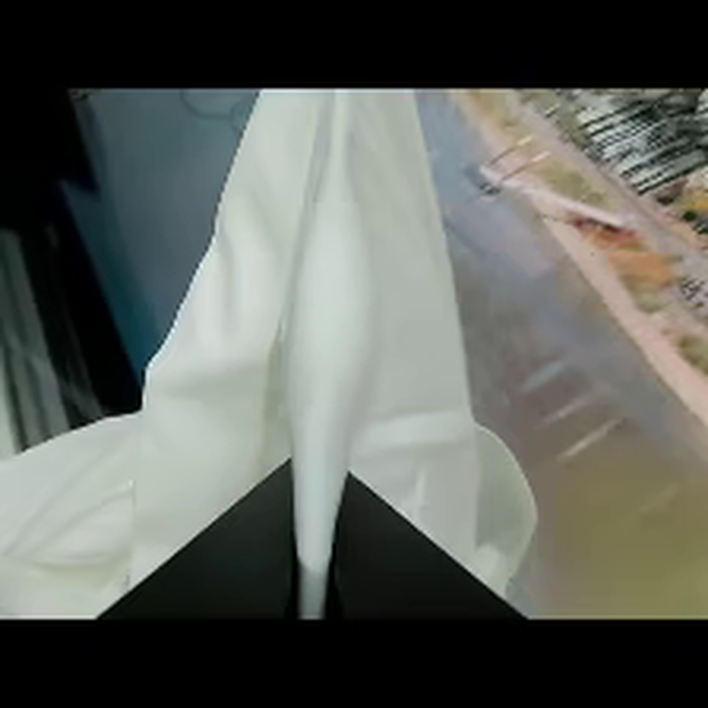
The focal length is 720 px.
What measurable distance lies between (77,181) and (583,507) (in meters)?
0.71

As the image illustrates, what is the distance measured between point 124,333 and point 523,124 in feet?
1.33

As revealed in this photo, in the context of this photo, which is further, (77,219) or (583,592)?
(77,219)

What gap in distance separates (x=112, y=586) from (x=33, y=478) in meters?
0.14

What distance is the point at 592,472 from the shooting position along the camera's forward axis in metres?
0.42

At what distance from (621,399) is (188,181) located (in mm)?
524

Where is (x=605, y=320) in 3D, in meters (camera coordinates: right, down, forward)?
(0.199, -0.049, 0.484)

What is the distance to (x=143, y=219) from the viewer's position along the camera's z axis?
76.5cm

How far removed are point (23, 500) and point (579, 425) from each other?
394 mm

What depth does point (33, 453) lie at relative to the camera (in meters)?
0.57

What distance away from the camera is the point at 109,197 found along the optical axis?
822mm

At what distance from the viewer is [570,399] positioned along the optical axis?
1.488 ft

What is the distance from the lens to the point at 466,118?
691mm

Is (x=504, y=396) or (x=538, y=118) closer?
(x=504, y=396)

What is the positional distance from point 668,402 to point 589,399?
43 mm

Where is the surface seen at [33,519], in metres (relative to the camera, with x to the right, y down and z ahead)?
(-0.196, 0.091, 0.519)

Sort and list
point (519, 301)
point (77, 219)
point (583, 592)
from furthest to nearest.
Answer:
point (77, 219)
point (519, 301)
point (583, 592)

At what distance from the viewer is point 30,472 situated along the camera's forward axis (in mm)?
557

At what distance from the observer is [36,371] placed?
2.111 feet

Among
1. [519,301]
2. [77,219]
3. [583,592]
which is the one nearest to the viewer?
[583,592]

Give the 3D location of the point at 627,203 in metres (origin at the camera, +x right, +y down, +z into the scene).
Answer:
(0.242, -0.143, 0.549)

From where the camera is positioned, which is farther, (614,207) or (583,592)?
(614,207)

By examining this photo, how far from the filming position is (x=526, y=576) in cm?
39.0
